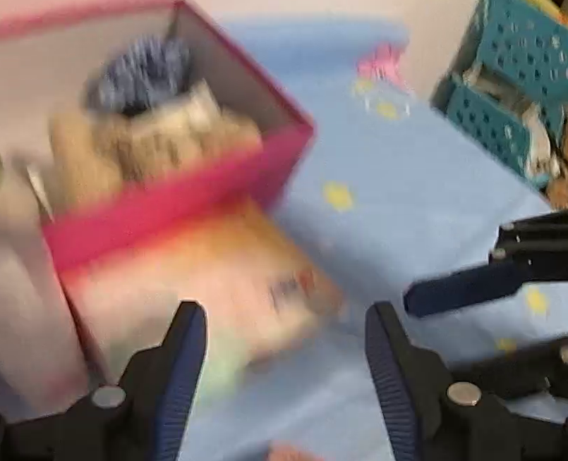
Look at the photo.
Quick one: depth of the pink box near (x=73, y=223)? Measure in centimeters.
Answer:
16.7 cm.
From the camera's point of view, which is nearer: the blue checked cloth near (x=140, y=81) or pixel (x=11, y=415)?
Answer:
Pixel (x=11, y=415).
I want the one farther from the camera, the colourful flat pack near (x=225, y=285) or pixel (x=312, y=138).
Answer:
Pixel (x=312, y=138).
What's the camera depth reading for the blue sheet near (x=394, y=187)? Measure in centimeters.
Answer:
39.0 cm.
Depth ordering question: the tan plush toy near (x=133, y=144) in front of pixel (x=341, y=21) relative to the camera? Write 1 for yes and 0 for no.
Answer:
1
